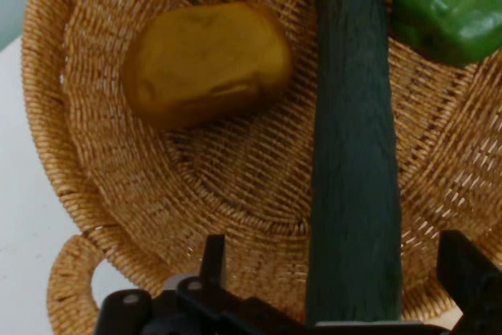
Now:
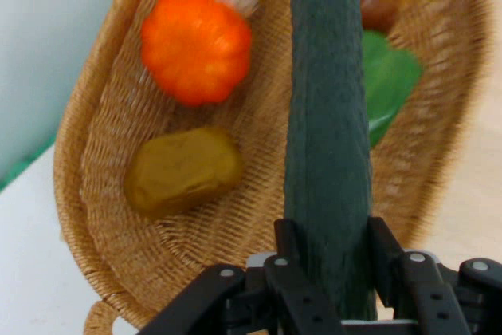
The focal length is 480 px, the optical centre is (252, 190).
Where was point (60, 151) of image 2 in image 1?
[33, 11]
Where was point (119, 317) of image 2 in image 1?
[104, 260]
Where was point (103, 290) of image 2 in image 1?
[84, 221]
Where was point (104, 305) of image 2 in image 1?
[84, 243]
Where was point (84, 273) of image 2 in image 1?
[59, 193]
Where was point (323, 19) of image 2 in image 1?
out of view
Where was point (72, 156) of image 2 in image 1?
[51, 23]
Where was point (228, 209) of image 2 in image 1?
[264, 128]
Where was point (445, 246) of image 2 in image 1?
out of view
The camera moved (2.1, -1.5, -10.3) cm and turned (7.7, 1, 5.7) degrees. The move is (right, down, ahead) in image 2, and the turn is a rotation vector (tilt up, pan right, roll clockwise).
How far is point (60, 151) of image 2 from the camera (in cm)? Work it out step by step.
In image 1: (33, 11)
Lens distortion: small
Corrected for the turn = (33, 11) rotated by (-7.7, -1, -5.7) degrees = (18, 102)
Shift in y = 102 - 151 = -49 px
Pixels from centre = 102 - 190 = -88 px
Depth = (focal length * move down - pixels from centre * move ahead) / shift = (480 * (-1.5) - (-88) * (-10.3)) / (-49) = (-720 - 906.4) / (-49) = -1626.4 / (-49) = 33.2 cm
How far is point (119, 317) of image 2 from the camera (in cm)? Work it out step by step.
In image 1: (104, 260)
Lens distortion: small
Corrected for the turn = (104, 260) rotated by (-7.7, -1, -5.7) degrees = (101, 344)
Shift in y = 344 - 317 = 27 px
Pixels from centre = 344 - 190 = 154 px
Depth = (focal length * move down - pixels from centre * move ahead) / shift = (480 * (-1.5) - 154 * (-10.3)) / 27 = (-720 - (-1586.2)) / 27 = 866.2 / 27 = 32.1 cm
